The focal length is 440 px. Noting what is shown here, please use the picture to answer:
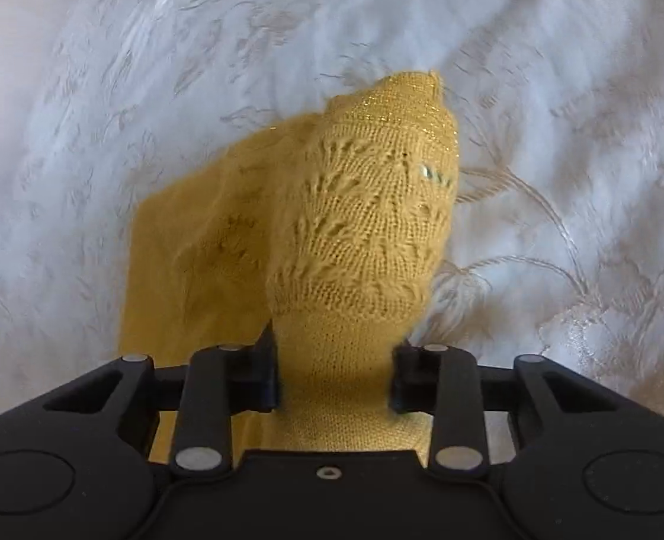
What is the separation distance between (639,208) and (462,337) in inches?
2.77

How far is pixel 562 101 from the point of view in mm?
124

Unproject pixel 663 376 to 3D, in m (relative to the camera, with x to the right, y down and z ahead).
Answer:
(0.093, 0.033, 0.096)

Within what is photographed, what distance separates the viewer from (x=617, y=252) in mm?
110

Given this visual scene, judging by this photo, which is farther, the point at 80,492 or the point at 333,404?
the point at 333,404

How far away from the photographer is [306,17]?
21.3 centimetres

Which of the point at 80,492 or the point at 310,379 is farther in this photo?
the point at 310,379

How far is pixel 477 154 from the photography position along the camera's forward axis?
143 mm

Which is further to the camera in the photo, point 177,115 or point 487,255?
point 177,115

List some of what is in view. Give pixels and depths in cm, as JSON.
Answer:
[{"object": "bedspread", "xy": [592, 105], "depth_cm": 11.7}, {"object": "yellow garment", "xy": [361, 218], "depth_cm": 11.1}]

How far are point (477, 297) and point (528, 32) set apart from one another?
0.10 metres

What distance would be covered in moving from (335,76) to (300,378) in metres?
0.14

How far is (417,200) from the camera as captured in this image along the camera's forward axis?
0.370 ft

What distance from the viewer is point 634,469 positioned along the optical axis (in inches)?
1.89

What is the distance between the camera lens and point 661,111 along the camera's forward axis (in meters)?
0.10

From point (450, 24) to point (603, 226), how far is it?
10.1cm

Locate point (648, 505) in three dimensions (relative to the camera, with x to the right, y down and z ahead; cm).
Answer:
(4.1, 3.3, 4.1)

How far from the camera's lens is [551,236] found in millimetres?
125
